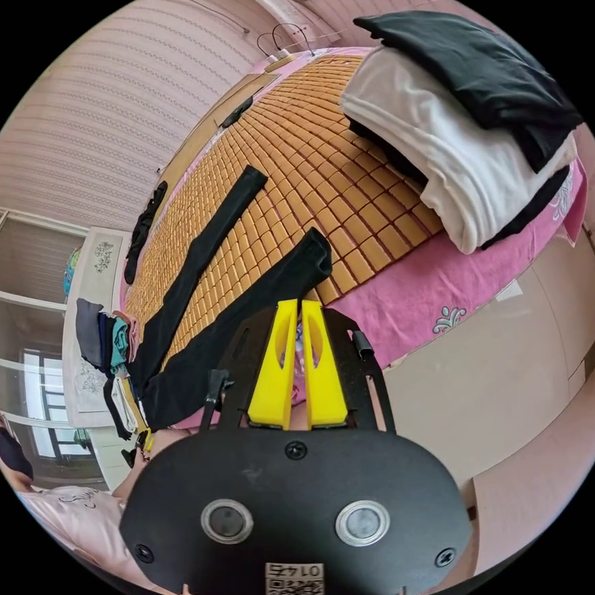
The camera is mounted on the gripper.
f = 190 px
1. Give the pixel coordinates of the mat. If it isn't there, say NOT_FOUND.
(310, 147)
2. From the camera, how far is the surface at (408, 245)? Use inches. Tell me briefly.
Approximately 7.4 inches.
